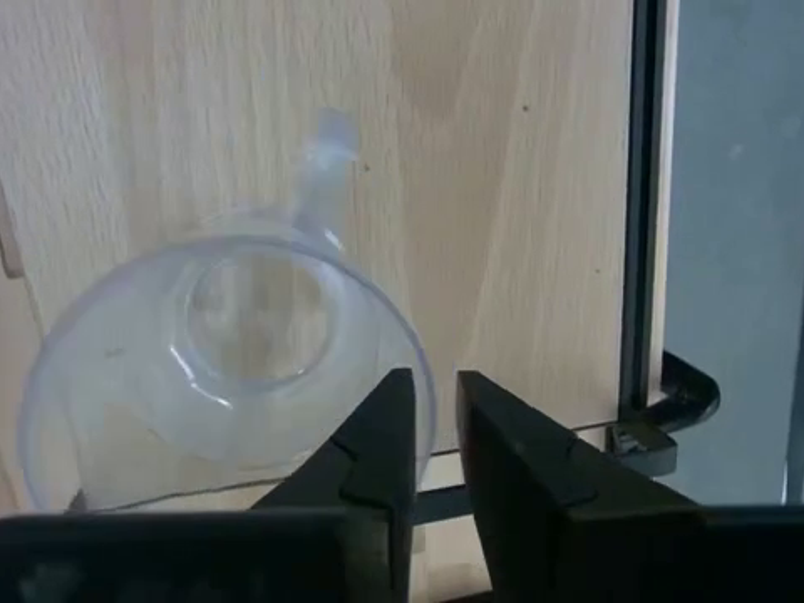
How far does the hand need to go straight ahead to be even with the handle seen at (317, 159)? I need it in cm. 7.8 centimeters.
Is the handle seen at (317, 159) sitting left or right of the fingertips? Left.
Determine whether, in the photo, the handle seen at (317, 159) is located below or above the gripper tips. Above.
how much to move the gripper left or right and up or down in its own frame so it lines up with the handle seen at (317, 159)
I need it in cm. Left: 3.5 centimeters and up: 3.7 centimeters.
